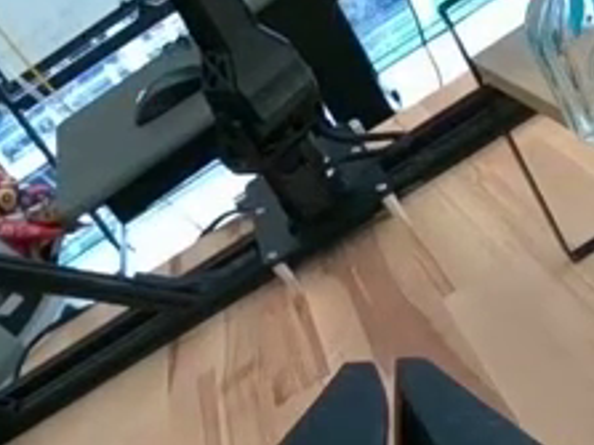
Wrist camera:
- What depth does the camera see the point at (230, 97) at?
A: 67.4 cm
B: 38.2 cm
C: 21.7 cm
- A
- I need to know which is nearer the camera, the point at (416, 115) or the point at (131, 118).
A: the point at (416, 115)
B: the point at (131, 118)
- A
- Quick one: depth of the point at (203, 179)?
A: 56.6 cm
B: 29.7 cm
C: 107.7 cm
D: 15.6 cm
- C
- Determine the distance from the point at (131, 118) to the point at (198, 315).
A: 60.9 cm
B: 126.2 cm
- A
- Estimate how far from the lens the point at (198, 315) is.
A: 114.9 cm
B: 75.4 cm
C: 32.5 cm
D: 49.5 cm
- B
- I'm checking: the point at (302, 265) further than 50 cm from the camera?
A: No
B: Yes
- B
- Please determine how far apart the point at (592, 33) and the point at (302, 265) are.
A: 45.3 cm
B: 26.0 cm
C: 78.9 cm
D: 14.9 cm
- A
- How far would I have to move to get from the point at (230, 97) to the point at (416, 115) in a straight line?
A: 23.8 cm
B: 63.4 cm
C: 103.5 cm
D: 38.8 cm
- A
